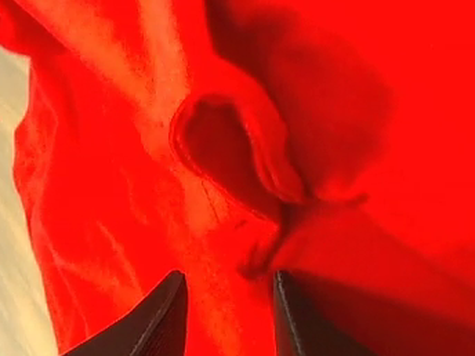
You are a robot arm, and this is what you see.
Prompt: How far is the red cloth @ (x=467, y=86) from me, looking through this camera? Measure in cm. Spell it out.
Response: ten centimetres

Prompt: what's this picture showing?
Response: A close-up of rumpled red cloth with folds in it, with two dark gripper fingertips at the bottom edge and a bit of pale surface on the left.

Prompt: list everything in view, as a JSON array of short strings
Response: ["red cloth", "two dark gripper fingers", "pale surface"]

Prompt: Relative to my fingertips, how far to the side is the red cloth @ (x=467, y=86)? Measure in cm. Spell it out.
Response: right by four centimetres

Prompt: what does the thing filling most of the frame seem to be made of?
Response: soft fabric

